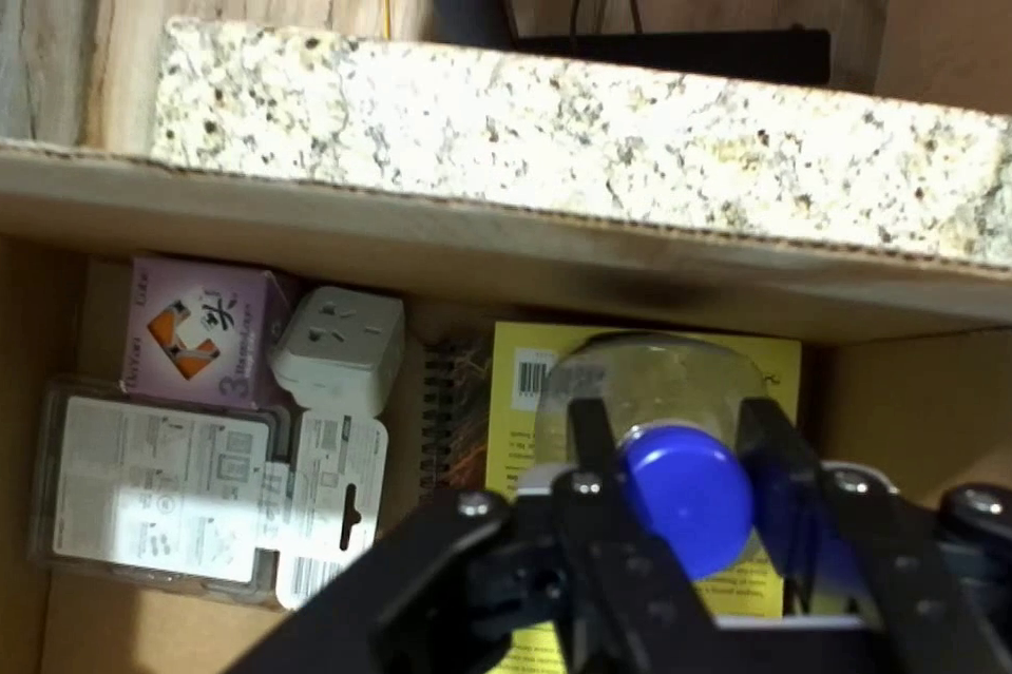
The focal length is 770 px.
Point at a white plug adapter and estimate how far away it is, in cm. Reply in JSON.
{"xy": [336, 357], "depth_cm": 34.8}
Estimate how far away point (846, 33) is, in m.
1.17
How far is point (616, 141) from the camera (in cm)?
38.8
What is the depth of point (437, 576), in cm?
10.4
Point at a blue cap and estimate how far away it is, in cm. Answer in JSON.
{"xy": [687, 476], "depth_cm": 14.9}
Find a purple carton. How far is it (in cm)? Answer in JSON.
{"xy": [209, 318], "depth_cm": 34.6}
